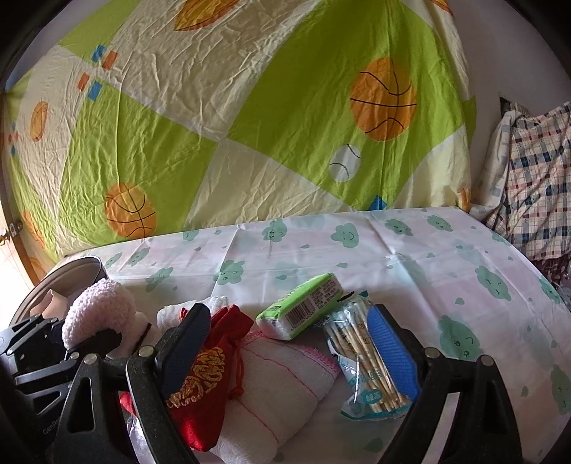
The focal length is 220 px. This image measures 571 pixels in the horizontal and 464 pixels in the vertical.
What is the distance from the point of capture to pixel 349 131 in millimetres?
336

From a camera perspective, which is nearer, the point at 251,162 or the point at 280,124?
the point at 280,124

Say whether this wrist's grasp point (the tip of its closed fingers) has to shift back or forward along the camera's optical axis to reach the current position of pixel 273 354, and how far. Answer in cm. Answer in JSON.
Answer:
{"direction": "forward", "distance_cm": 2.7}

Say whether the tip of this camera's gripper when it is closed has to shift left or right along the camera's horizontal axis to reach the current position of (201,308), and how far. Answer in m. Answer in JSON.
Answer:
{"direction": "left", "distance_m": 0.045}

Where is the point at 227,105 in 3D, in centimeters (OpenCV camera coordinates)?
(-9.9, -22.9, 29.5)

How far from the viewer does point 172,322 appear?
18.4cm

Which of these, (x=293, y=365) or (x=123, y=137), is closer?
(x=293, y=365)

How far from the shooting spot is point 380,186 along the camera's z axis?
1.274 ft

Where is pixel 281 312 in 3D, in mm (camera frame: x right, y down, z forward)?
(-5, 49, 156)

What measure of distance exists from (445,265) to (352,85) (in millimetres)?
323

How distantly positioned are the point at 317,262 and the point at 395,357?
21.6 centimetres

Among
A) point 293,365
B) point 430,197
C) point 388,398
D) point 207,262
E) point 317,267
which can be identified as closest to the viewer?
point 388,398

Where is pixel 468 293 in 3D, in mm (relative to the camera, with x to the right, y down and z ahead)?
(210, 55, 187)

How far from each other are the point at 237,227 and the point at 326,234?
0.571 feet

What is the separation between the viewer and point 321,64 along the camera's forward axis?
272 millimetres

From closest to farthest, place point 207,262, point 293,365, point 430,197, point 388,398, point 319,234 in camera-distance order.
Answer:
point 388,398
point 293,365
point 207,262
point 319,234
point 430,197

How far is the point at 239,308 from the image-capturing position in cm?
22.7

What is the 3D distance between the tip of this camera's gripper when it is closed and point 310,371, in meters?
0.058

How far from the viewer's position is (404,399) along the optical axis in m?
0.103

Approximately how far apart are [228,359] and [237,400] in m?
0.028

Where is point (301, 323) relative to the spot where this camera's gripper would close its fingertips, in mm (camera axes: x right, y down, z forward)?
(9, 23, 30)

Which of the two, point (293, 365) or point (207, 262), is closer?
point (293, 365)

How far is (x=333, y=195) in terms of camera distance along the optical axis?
40.0 centimetres

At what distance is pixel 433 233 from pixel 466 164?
17.7cm

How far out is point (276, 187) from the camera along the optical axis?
40.0 centimetres

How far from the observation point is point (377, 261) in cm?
26.9

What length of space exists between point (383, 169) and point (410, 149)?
71mm
